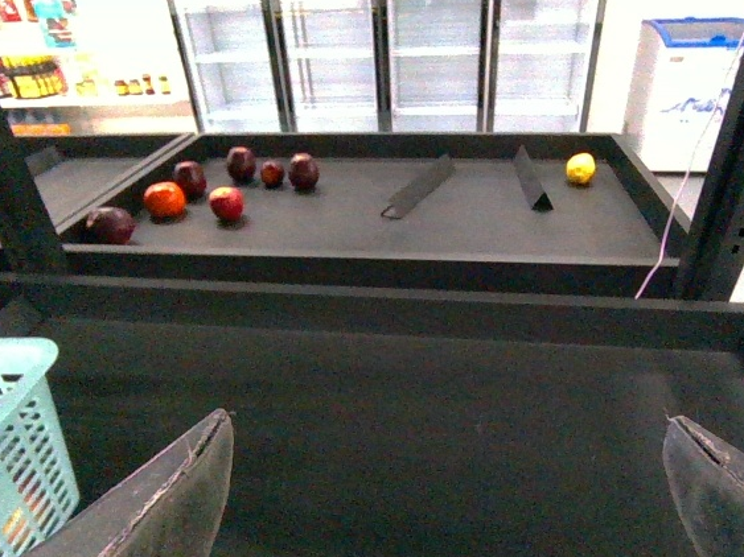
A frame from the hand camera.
[request] Would shifting the yellow fruit at pixel <582, 164> to the left, in the camera's view, reduce its clearance from the apple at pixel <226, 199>?
[reply] Yes.
[request] With zero at the image's left edge, would a horizontal ruler reading at the yellow fruit at pixel <582, 164> exceed one at the apple?
[reply] Yes.
